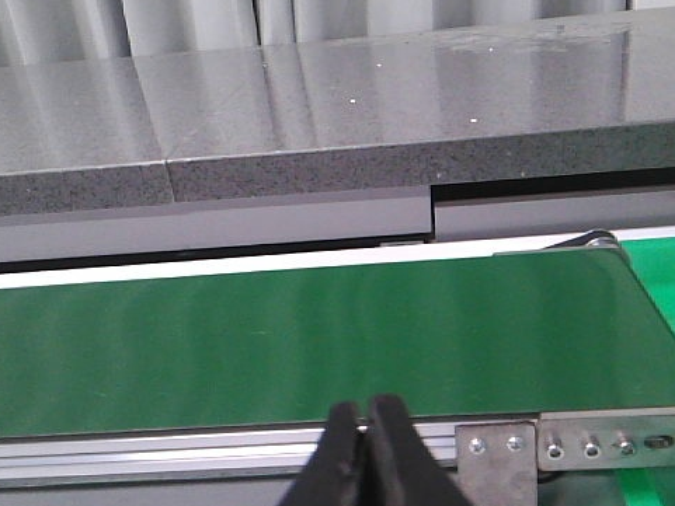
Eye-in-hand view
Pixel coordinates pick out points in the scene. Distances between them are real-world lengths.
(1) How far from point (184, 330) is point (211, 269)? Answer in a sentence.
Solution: The direct distance between point (211, 269) and point (184, 330) works out to 0.238 meters.
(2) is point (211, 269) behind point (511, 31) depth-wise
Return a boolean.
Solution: False
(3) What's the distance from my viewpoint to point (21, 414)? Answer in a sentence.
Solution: In camera coordinates, point (21, 414) has a depth of 0.334 meters.
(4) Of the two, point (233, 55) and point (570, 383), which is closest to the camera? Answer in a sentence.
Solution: Of point (233, 55) and point (570, 383), the one in front from the camera's view is point (570, 383).
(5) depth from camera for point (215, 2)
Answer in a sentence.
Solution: The distance between the lens and point (215, 2) is 1.141 meters.
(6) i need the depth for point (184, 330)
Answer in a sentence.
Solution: The range from the camera to point (184, 330) is 0.388 meters.
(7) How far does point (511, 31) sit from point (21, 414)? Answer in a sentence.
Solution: The estimated distance from point (511, 31) to point (21, 414) is 0.919 meters.
